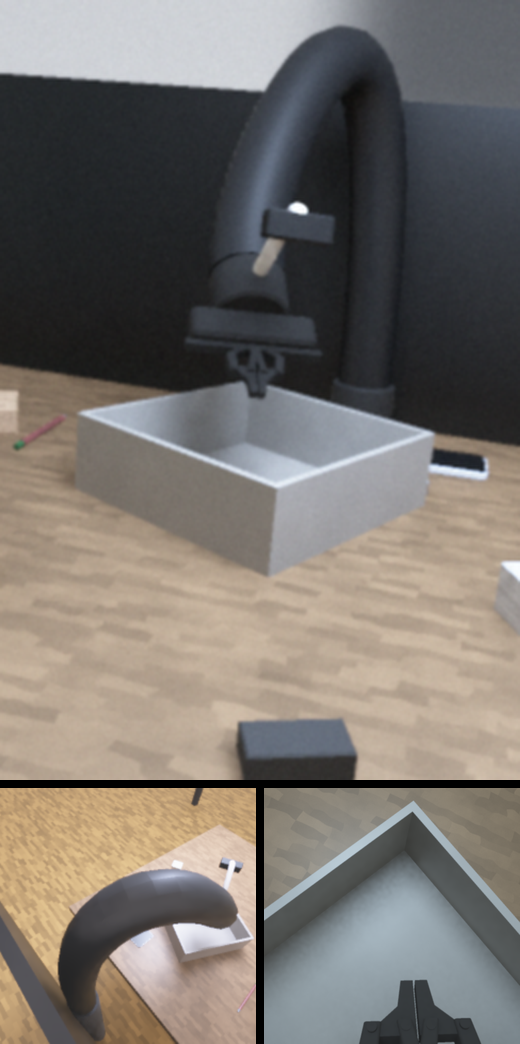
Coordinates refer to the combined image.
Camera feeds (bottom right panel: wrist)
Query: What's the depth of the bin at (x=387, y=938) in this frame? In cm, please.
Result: 24.1 cm
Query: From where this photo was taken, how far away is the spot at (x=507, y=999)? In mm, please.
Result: 236 mm
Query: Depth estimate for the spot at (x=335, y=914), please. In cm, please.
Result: 24.3 cm
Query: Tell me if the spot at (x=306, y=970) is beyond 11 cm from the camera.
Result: Yes
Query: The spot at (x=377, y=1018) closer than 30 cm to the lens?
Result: Yes
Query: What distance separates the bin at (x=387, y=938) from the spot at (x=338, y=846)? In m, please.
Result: 0.108 m
